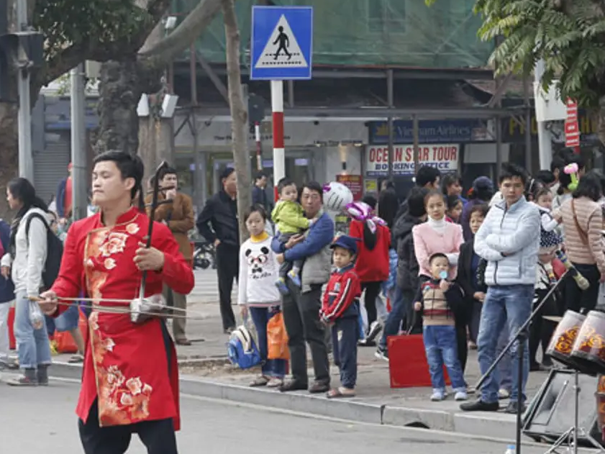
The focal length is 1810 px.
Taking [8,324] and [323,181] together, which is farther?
[323,181]

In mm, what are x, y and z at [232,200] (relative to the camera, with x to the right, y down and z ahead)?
(-828, -313, 21269)

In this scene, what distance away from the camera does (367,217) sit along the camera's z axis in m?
15.9

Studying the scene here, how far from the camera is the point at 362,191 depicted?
126 feet

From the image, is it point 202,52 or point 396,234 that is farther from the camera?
point 202,52

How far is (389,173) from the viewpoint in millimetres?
38166

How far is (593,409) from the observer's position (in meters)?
11.3

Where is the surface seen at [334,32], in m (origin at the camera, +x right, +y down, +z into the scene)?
(0.66, -4.06, 37.76)

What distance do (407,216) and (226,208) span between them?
3.81m

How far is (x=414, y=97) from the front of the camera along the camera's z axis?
39169 millimetres

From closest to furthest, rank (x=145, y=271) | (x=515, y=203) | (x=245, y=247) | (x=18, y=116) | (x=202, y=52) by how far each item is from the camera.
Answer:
(x=145, y=271), (x=515, y=203), (x=245, y=247), (x=18, y=116), (x=202, y=52)

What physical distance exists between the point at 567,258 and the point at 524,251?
2.38 m

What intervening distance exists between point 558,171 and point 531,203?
199 inches

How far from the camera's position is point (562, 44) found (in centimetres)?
1334

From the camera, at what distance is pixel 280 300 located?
16.2 meters

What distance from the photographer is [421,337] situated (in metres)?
15.5

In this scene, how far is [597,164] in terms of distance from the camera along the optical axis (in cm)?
3929

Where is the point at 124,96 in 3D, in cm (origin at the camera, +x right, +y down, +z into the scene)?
(-245, -179, 2499)

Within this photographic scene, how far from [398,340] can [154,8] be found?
8.60 metres

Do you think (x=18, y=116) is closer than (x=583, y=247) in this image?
No

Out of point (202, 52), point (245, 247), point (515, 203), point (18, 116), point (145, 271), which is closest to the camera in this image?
point (145, 271)

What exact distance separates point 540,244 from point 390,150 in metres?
22.5

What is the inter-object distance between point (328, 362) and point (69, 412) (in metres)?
2.25
